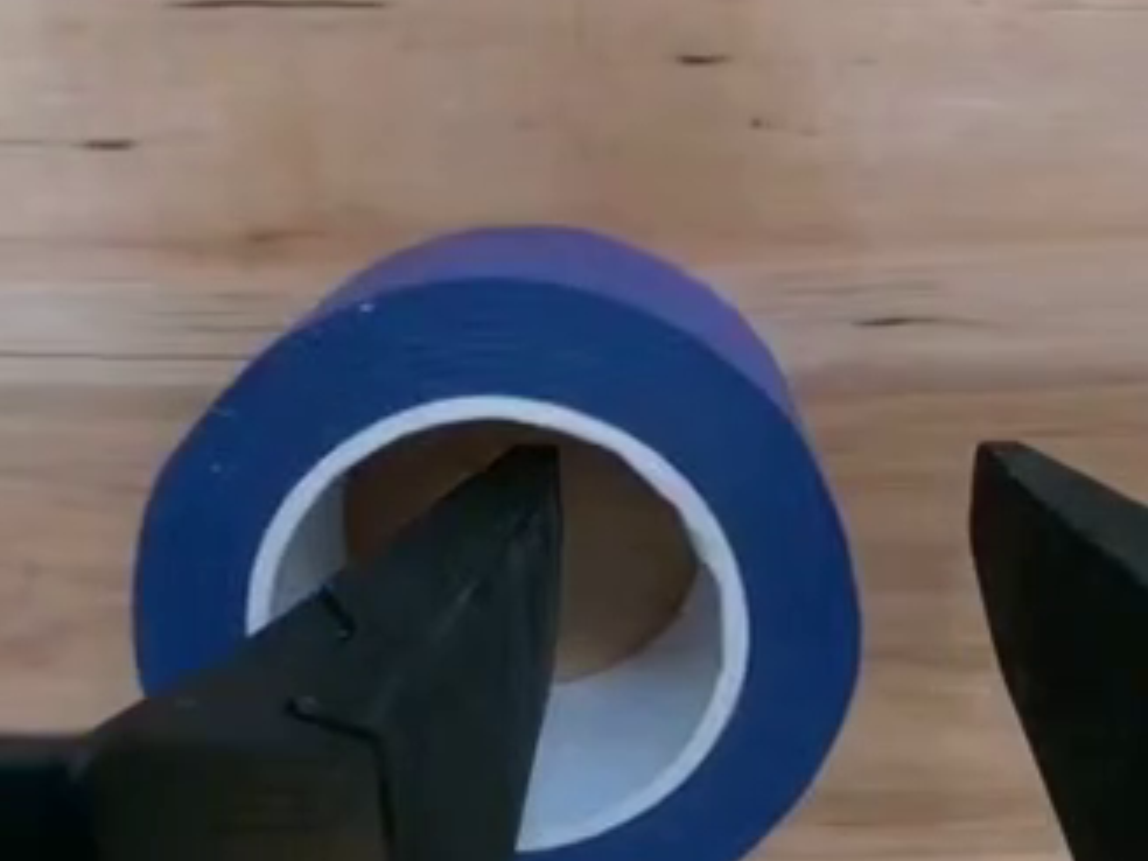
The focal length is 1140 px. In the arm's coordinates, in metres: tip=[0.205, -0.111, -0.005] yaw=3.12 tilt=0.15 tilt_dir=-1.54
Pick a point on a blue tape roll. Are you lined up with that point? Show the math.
Blue tape roll: at (747, 488)
Where the gripper would land: (787, 490)
Offset right in the image ≈ -0.005 m
Offset up in the image ≈ 0.005 m
Image right, in the arm's axes = (cos(yaw), sin(yaw)) = (cos(3.12), sin(3.12)) = (-1.000, 0.022)
Image up, in the arm's axes = (-sin(yaw), cos(yaw)) = (-0.022, -1.000)
Move = offset right * image right + offset up * image up = -0.005 * (-1.000, 0.022) + 0.005 * (-0.022, -1.000) = (0.005, -0.005) m
Target = tip + move = (0.205, -0.111) + (0.005, -0.005) = (0.210, -0.116) m
Distance to move = sqrt(0.005^2 + (-0.005)^2) = 0.007 m
Lined up (within 0.02 m)? 0.007 < 0.02, so yes
